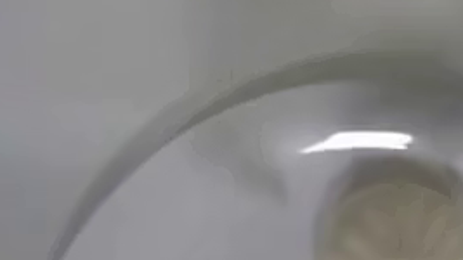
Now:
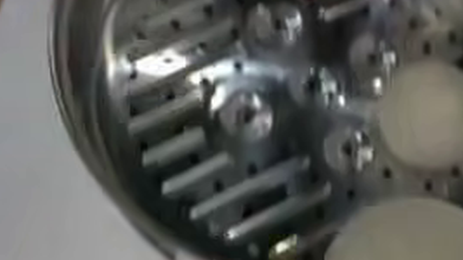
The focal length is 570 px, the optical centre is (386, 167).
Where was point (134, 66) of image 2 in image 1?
out of view
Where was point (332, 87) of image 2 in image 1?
out of view
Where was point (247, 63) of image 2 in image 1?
out of view
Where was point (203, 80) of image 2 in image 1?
out of view
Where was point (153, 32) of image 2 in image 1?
out of view
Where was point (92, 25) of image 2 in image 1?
out of view
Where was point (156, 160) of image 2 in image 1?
out of view
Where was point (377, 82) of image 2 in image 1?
out of view
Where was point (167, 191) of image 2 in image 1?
out of view
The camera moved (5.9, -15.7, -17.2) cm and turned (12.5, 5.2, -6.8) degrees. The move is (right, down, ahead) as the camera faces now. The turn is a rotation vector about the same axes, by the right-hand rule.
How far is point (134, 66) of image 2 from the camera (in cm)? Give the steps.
In image 1: out of view, so can't triangulate
Depth by eye ≈ 37.8 cm
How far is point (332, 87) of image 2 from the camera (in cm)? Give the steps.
In image 1: out of view, so can't triangulate
Depth by eye ≈ 41.0 cm
